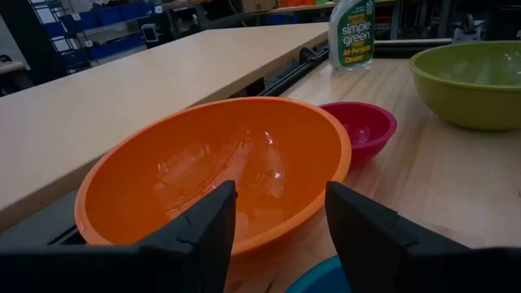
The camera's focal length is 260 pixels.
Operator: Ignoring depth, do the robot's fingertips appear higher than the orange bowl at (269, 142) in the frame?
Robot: no
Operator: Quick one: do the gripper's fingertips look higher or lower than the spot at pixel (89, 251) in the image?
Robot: higher
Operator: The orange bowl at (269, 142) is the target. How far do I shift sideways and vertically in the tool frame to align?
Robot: left 0.3 centimeters and down 4.0 centimeters
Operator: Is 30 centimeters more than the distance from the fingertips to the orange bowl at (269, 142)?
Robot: yes
